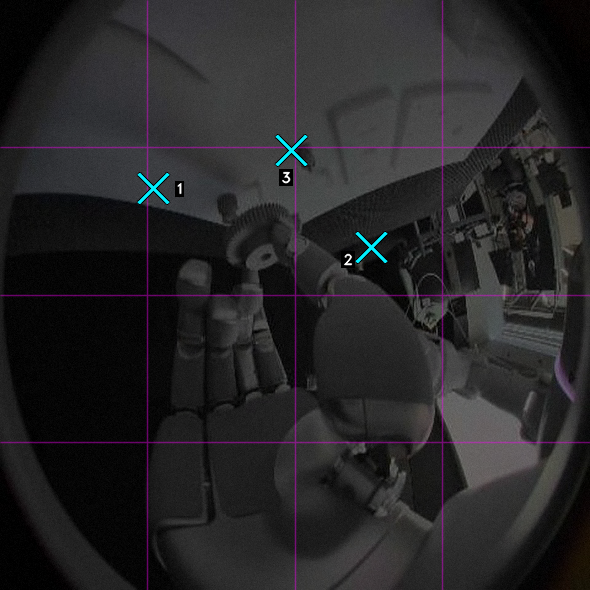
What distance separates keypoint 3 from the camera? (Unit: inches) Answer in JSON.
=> {"value_in": 5.0}
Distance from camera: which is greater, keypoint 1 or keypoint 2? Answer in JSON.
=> {"value": "keypoint 2"}
